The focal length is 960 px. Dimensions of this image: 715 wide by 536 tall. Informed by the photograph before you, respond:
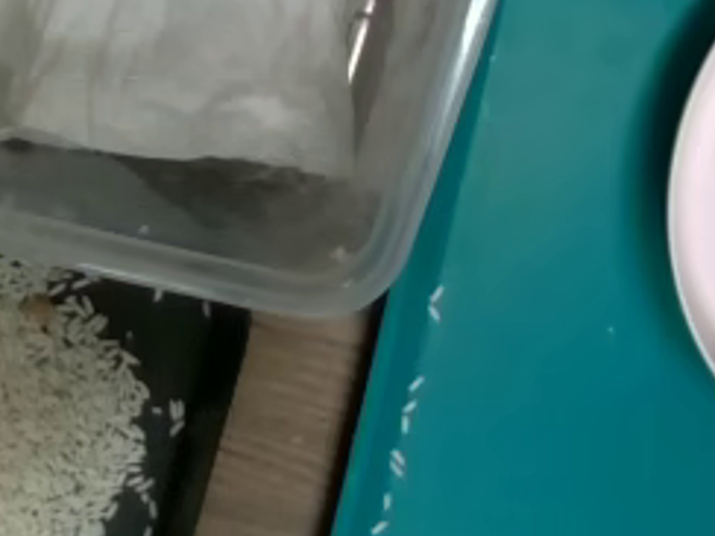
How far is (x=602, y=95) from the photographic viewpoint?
0.295 metres

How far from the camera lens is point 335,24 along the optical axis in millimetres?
257

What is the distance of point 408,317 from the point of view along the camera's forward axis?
30.3cm

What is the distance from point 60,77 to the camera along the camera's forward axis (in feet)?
0.748

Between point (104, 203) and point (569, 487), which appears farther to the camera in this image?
point (569, 487)

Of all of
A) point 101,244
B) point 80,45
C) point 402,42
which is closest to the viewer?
point 101,244

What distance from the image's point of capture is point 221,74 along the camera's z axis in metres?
0.242

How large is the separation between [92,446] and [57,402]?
18 mm

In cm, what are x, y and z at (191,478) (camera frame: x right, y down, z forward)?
(-5.3, 6.7, 30.8)

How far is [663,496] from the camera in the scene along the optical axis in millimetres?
327

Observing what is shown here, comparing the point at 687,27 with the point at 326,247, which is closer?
the point at 326,247

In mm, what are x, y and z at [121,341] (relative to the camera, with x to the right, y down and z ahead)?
(-74, 23, 298)

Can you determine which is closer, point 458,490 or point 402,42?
point 402,42

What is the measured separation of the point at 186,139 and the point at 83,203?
1.18 inches

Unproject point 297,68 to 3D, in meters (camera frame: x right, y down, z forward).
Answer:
(-0.016, -0.053, 0.250)

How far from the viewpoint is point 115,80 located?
0.757 ft

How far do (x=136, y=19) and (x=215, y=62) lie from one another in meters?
0.023

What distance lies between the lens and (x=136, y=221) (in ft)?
0.718

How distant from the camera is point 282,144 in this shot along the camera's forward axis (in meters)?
0.246

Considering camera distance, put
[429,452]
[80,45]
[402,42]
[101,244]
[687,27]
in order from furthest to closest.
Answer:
1. [429,452]
2. [687,27]
3. [402,42]
4. [80,45]
5. [101,244]

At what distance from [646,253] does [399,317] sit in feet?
0.268

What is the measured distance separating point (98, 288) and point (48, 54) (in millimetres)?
89

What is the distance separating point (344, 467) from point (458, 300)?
66 millimetres
